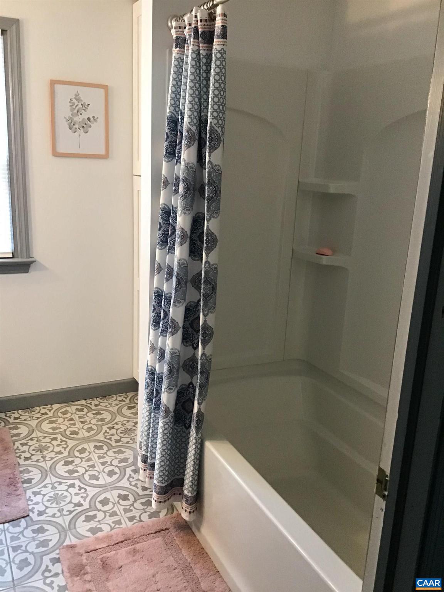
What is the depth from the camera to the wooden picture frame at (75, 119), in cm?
281.4
